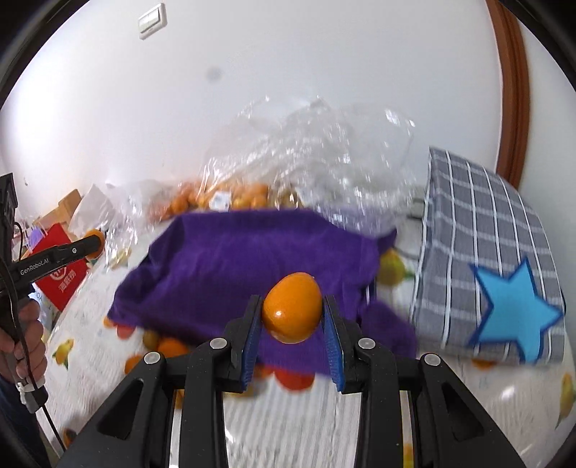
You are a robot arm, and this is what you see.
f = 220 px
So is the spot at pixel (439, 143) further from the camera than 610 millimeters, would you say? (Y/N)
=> N
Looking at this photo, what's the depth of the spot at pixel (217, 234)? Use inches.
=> 14.1 inches
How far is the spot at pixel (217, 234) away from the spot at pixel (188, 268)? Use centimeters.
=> 8.0 centimeters
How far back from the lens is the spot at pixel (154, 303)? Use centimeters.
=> 26.1 centimeters
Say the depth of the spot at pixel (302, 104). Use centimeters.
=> 37.6 centimeters
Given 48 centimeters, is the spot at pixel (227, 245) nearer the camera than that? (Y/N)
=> Y
